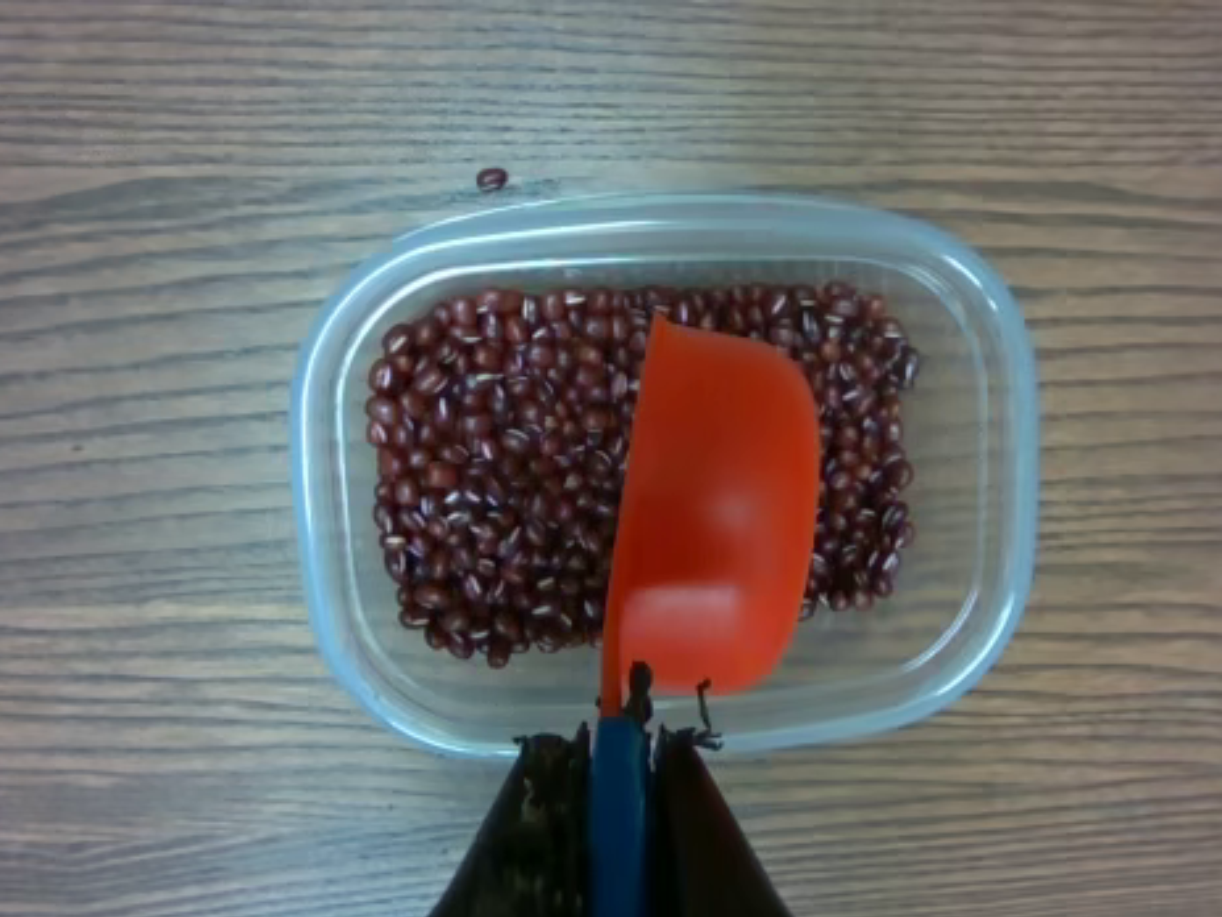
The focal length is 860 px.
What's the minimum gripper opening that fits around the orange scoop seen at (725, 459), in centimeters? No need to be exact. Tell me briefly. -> About 3 cm, judging by the image.
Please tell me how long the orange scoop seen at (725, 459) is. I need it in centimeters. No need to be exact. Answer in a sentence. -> It's about 5 cm long.
